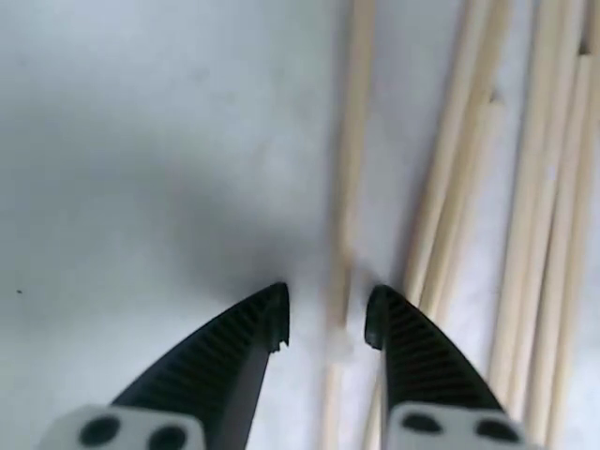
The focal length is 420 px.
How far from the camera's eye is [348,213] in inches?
4.81

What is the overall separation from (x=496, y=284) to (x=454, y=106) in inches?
2.21

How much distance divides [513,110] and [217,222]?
0.09m

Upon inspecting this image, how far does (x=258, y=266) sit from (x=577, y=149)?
9.7 centimetres

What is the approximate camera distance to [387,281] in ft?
0.42

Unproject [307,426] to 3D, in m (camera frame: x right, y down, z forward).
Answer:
(0.000, 0.064, 0.136)

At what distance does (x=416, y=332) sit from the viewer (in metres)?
0.10

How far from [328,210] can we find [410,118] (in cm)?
3.4

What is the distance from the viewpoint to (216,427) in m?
0.08

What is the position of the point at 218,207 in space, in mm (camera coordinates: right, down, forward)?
(-25, -5, 118)

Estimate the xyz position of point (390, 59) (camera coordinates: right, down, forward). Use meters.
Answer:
(0.022, -0.044, 0.113)

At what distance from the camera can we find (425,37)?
11.2 cm

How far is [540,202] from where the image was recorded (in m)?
0.12

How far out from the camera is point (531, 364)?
13.6 cm

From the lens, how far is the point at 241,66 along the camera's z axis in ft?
0.36

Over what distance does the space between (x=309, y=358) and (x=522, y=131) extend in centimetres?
9.1

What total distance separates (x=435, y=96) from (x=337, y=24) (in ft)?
0.11

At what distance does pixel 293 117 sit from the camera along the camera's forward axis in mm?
115
